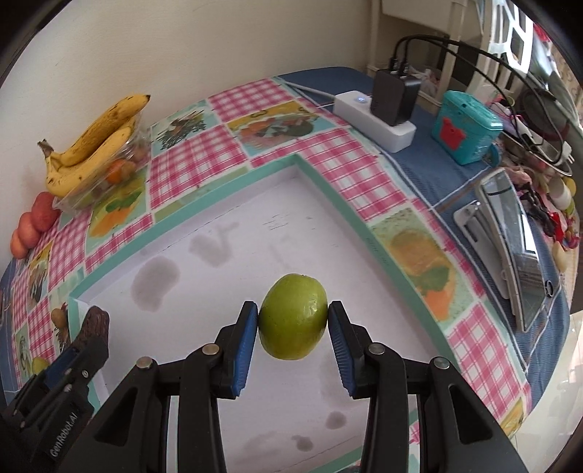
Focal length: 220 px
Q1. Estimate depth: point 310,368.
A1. 140 millimetres.

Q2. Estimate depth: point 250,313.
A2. 102 millimetres.

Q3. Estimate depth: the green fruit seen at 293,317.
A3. 104 millimetres.

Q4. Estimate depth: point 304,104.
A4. 284 millimetres.

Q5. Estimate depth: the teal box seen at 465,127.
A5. 179 millimetres.

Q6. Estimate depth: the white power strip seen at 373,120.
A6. 221 millimetres.

